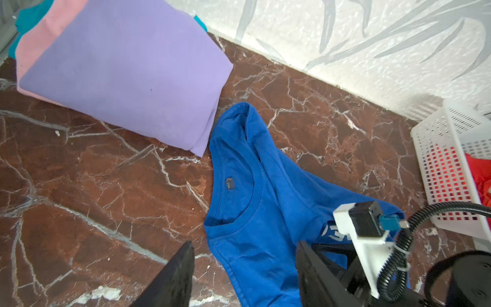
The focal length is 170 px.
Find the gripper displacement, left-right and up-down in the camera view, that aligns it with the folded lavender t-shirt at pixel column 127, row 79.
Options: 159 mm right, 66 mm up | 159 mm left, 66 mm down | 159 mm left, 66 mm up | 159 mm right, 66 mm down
159 mm left, 66 mm up
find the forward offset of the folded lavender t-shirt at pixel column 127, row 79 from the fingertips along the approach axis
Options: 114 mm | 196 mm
196 mm
